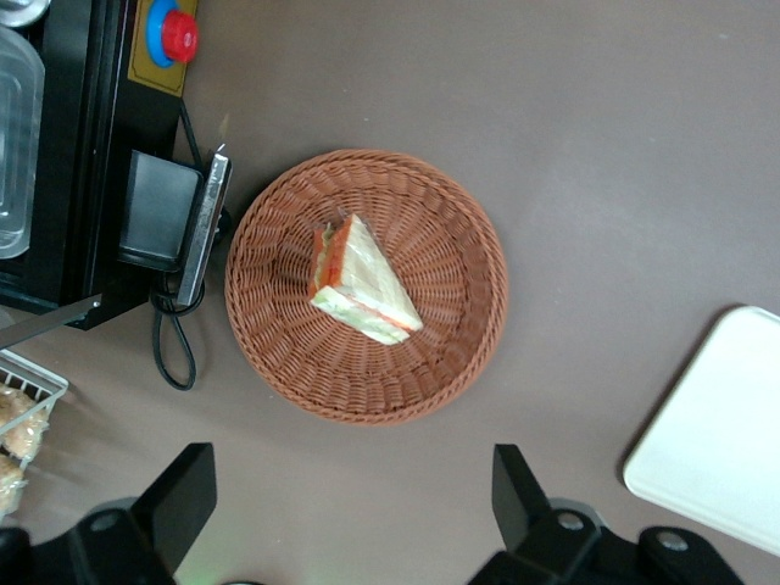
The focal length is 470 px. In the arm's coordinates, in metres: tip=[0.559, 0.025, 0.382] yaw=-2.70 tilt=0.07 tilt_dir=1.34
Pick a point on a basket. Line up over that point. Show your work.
Basket: at (463, 262)
Where the gripper would land: (393, 280)
Offset right in the image ≈ 0.075 m
Offset up in the image ≈ 0.012 m
Image right, in the arm's axes = (cos(yaw), sin(yaw)) = (cos(-2.70), sin(-2.70)) = (-0.904, -0.427)
Image up, in the arm's axes = (-sin(yaw), cos(yaw)) = (0.427, -0.904)
Move = offset right * image right + offset up * image up = 0.075 * (-0.904, -0.427) + 0.012 * (0.427, -0.904) = (-0.063, -0.043) m
New position = tip + move = (0.559, 0.025) + (-0.063, -0.043) = (0.496, -0.018) m
Distance to move = sqrt((-0.063)^2 + (-0.043)^2) = 0.076 m
Lined up before moving (within 0.02 m)? 0.076 >= 0.02, so no
